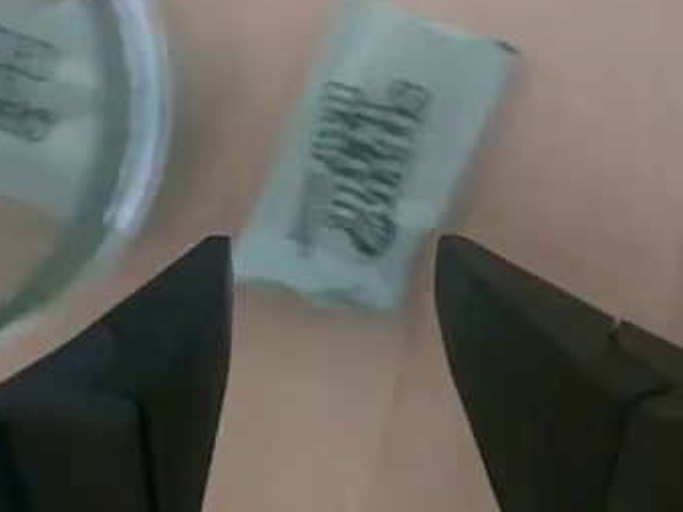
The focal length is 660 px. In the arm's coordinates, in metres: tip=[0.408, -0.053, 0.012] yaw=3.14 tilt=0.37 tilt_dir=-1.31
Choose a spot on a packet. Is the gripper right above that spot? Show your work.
Packet: pixel (399, 99)
Going straight down, the gripper lands at: (327, 264)
Offset right in the picture ≈ 0.013 m
Offset up in the picture ≈ 0.031 m
Picture right, in the arm's axes = (cos(yaw), sin(yaw)) = (cos(3.14), sin(3.14)) = (-1.000, 0.002)
Picture up, in the arm's axes = (-sin(yaw), cos(yaw)) = (-0.002, -1.000)
Move = offset right × picture right + offset up × picture up = 0.013 × (-1.000, 0.002) + 0.031 × (-0.002, -1.000) = (-0.013, -0.031) m
Target = tip + move = (0.408, -0.053) + (-0.013, -0.031) = (0.395, -0.084) m
Distance to move = √((-0.013)² + (-0.031)²) = 0.034 m
Lined up (within 0.02 m)? 0.034 ≥ 0.02, so no
